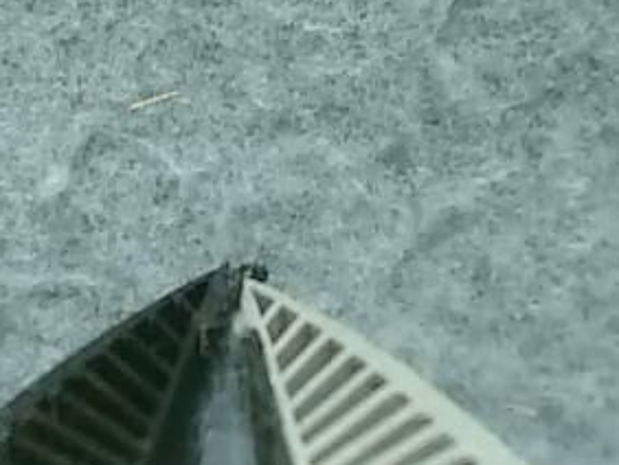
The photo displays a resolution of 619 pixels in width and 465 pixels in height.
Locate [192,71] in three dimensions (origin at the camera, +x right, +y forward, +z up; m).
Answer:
(-0.017, 0.141, 0.023)

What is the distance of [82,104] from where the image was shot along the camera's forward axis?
0.468ft

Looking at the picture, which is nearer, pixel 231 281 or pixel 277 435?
pixel 277 435

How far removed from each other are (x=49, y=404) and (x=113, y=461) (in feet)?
0.03

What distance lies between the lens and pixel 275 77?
0.14 m

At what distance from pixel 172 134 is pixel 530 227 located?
0.05 m

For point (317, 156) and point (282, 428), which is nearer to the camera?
point (282, 428)

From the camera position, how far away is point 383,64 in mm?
138

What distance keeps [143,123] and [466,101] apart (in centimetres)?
4.6

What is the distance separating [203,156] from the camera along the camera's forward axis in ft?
0.46

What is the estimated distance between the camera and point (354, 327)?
5.42 inches

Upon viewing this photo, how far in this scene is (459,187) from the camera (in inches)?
5.37

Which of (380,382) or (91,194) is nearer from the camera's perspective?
(380,382)

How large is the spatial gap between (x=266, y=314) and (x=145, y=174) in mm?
33

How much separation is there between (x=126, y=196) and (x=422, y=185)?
1.66 inches

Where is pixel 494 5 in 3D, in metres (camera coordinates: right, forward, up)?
(0.026, 0.136, 0.031)

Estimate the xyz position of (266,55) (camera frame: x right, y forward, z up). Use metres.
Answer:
(-0.006, 0.140, 0.025)

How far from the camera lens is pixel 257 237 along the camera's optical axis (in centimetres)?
13.9

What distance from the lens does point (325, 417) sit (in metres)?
0.10

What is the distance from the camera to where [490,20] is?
0.14 metres
